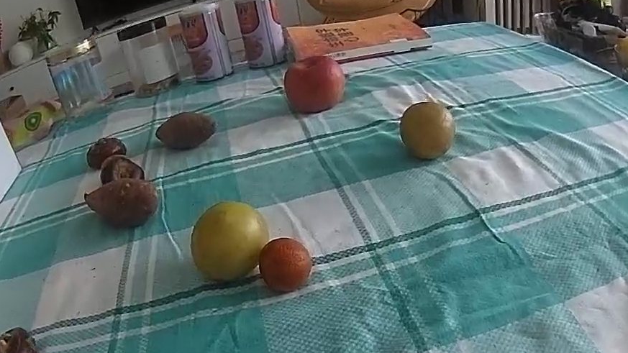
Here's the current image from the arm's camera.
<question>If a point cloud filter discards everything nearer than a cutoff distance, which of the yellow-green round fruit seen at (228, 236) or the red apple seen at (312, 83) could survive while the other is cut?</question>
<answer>The red apple.</answer>
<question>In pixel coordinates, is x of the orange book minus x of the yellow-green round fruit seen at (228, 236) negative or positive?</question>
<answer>Positive.</answer>
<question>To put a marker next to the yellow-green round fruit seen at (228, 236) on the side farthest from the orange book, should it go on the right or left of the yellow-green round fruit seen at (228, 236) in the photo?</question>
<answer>Left.</answer>
